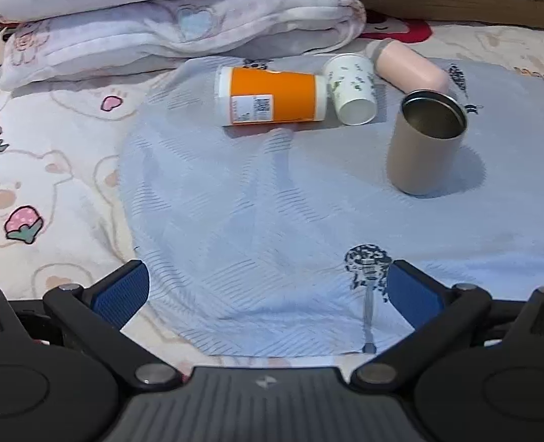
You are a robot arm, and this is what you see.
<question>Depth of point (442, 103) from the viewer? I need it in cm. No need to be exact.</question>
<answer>Point (442, 103) sits about 37 cm away.</answer>
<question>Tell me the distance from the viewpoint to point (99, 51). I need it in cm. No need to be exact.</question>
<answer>Point (99, 51) sits about 51 cm away.</answer>
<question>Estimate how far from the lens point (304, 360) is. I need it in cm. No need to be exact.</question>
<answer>The depth is 35 cm.</answer>
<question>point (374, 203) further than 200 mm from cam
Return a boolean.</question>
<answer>true</answer>
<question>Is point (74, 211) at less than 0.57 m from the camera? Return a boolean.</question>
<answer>true</answer>
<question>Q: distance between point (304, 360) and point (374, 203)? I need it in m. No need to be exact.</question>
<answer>0.19 m</answer>
